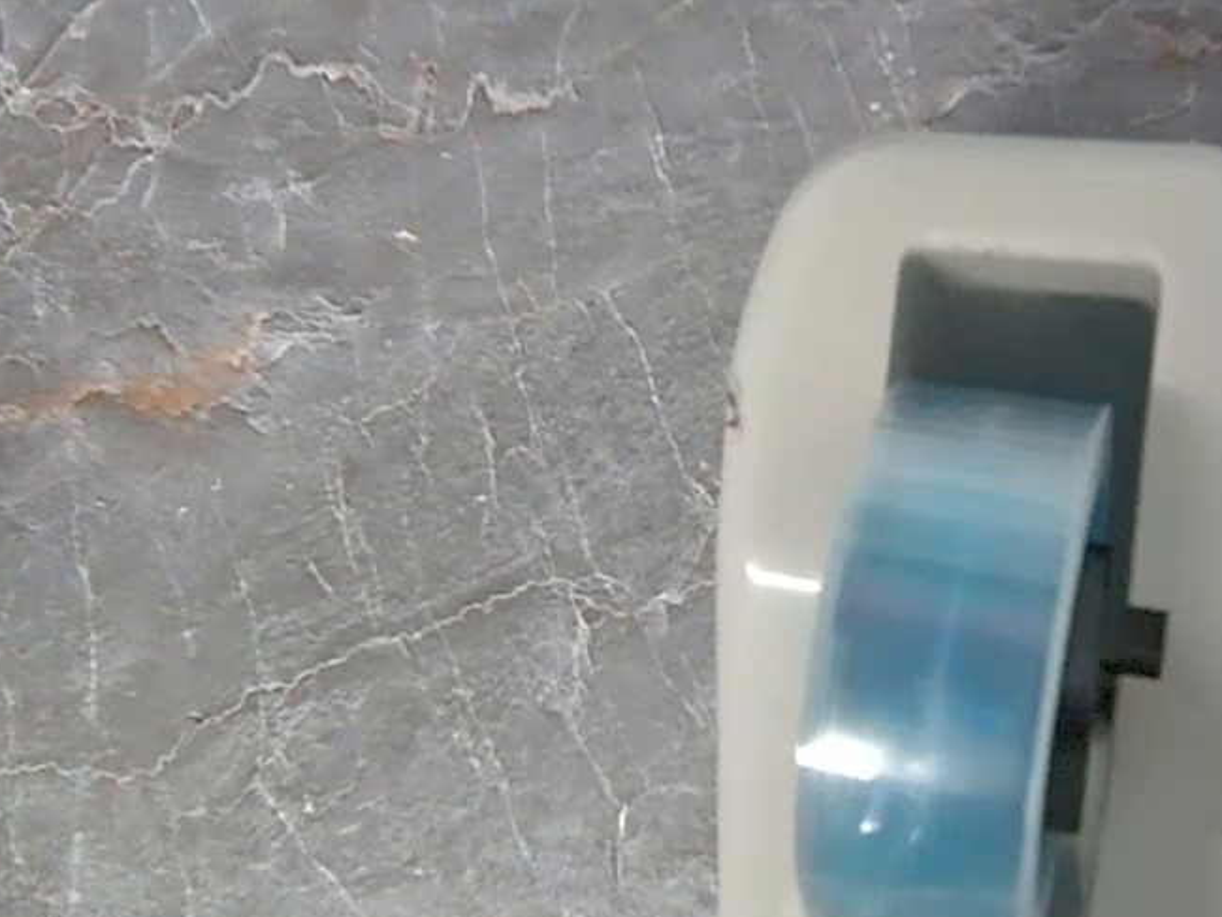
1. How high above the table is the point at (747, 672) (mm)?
44
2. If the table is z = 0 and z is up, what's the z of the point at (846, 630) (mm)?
64
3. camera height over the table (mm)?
164
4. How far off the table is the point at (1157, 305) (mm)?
50
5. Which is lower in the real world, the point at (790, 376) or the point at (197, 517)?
point at (197, 517)
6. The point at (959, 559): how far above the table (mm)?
63
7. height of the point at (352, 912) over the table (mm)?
0
